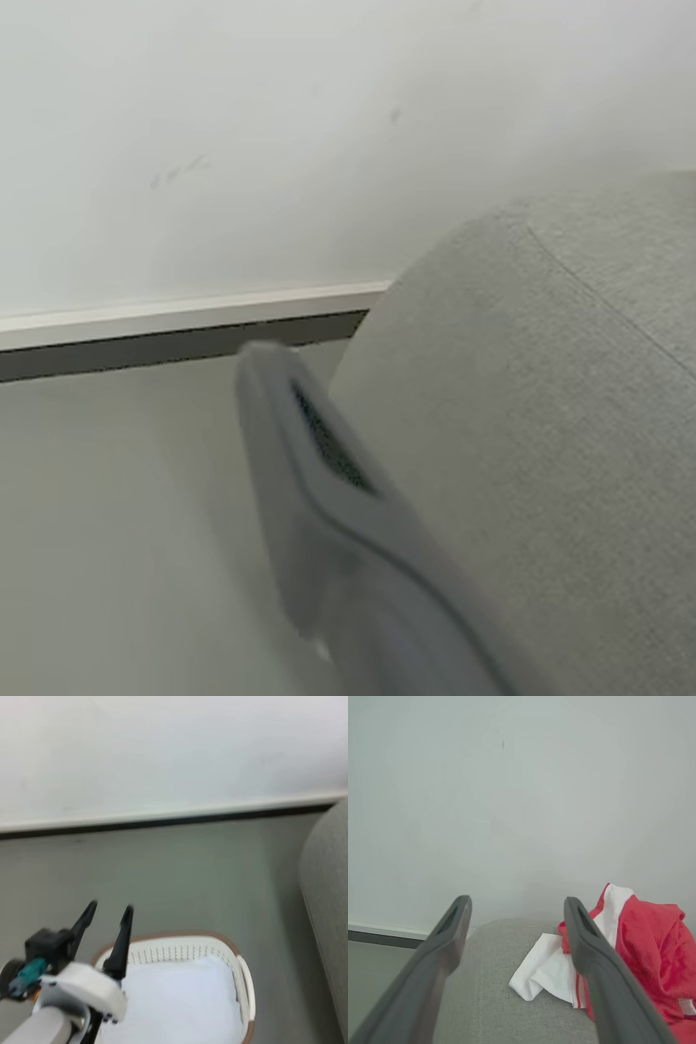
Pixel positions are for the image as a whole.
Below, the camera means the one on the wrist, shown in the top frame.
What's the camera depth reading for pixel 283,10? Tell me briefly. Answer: Depth: 0.653 metres.
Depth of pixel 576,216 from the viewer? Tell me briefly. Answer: It's roughly 0.566 metres from the lens.
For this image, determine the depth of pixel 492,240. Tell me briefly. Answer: 0.567 metres from the camera.
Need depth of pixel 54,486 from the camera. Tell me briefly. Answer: Looks like 0.684 metres.
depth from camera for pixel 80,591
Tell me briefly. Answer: About 0.627 metres from the camera.
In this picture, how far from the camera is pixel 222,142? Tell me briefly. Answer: Estimated at 0.702 metres.
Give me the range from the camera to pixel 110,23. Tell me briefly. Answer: 0.576 metres, roughly.
